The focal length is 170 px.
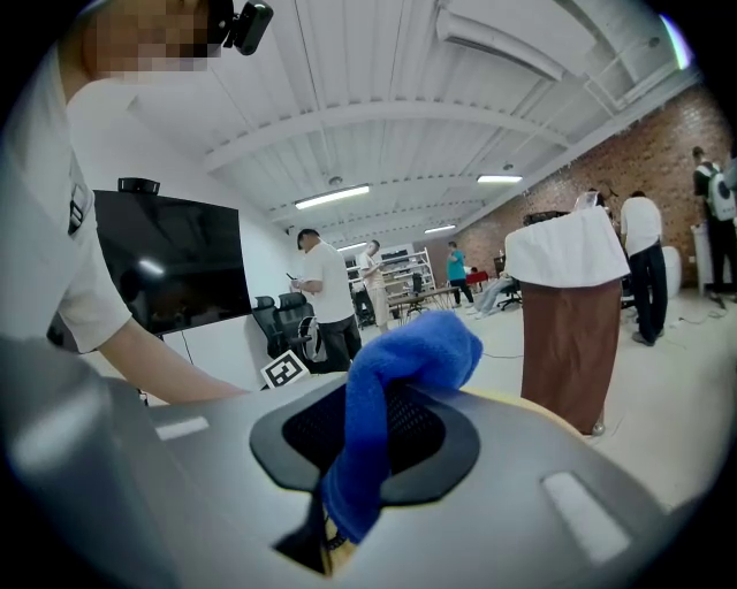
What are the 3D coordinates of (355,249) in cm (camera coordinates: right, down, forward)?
(-43.0, -116.5, 495.1)

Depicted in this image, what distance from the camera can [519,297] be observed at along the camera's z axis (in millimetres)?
2772

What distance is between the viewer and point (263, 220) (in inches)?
110.26

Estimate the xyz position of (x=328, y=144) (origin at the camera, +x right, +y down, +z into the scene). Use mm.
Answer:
(-539, -1894, 1851)

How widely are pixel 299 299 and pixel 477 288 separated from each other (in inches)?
202.01

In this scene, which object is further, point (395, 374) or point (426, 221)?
point (426, 221)

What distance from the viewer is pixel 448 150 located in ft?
7.506

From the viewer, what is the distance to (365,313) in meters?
4.684

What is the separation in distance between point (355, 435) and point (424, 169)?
3.732 m

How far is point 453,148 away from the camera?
2.259 m

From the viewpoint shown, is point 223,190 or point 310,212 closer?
point 223,190

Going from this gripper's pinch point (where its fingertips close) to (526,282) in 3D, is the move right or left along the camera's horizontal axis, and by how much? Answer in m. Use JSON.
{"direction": "right", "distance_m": 0.634}

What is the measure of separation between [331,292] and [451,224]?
191.79 inches

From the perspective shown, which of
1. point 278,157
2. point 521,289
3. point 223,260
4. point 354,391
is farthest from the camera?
point 278,157

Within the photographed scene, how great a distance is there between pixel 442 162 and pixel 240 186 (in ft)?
11.289

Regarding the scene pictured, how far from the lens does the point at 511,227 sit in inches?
145.48

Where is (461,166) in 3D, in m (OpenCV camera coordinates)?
(1.793, -2.425, 2.771)

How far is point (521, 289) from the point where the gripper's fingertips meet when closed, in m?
0.814

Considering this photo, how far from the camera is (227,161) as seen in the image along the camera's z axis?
1.353 m

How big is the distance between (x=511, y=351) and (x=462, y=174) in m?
3.531

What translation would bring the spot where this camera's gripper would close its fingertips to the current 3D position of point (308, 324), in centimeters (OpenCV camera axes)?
(-60.5, 30.1, 153.4)

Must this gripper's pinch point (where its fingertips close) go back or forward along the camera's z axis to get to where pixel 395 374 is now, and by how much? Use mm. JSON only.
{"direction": "back", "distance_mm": 28}

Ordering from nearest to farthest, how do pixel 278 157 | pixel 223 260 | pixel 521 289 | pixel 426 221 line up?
pixel 521 289
pixel 223 260
pixel 278 157
pixel 426 221

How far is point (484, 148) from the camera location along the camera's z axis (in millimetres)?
2232

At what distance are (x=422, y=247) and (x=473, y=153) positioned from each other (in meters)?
2.863

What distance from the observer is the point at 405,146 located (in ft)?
7.060
